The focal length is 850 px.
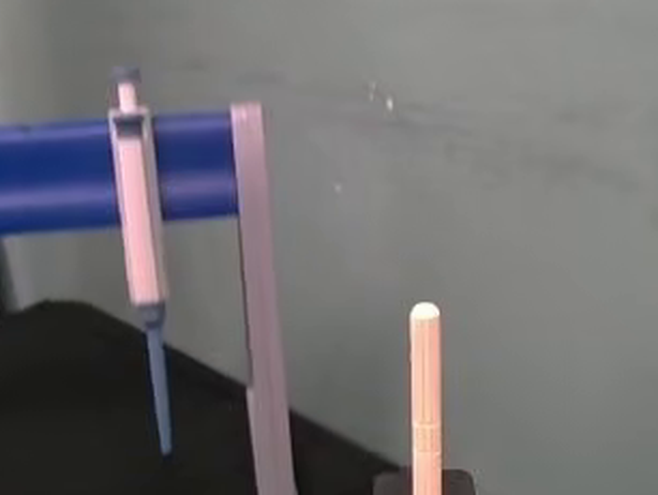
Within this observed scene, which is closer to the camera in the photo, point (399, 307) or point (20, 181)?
point (20, 181)

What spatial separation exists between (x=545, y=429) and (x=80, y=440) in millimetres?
467

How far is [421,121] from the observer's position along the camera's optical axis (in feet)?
2.87

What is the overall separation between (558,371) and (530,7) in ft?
1.19

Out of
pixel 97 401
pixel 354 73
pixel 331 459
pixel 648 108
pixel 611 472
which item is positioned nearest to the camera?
pixel 331 459

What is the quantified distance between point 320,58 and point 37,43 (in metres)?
0.66

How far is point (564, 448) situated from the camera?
2.874 ft

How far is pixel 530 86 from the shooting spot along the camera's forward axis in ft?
2.53

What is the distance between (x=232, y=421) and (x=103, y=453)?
0.10 metres

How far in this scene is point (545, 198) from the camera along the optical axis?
2.617ft

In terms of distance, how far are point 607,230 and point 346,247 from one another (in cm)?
34.6

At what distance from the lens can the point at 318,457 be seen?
656mm

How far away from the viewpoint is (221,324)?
126.9 cm

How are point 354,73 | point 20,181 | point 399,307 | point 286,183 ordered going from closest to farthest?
1. point 20,181
2. point 354,73
3. point 399,307
4. point 286,183

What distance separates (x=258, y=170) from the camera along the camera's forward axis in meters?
0.55

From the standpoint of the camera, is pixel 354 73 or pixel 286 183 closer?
pixel 354 73

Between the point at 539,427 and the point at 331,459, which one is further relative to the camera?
the point at 539,427

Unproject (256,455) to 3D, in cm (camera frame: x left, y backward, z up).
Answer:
(5.0, -59.7, -14.3)

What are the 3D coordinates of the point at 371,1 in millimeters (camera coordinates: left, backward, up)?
(-45, -872, 260)

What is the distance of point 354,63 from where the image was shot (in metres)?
0.92

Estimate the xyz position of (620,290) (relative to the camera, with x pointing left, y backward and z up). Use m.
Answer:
(-0.269, -0.769, -0.039)

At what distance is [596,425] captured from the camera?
837 mm

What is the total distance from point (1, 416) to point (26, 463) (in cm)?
8.1
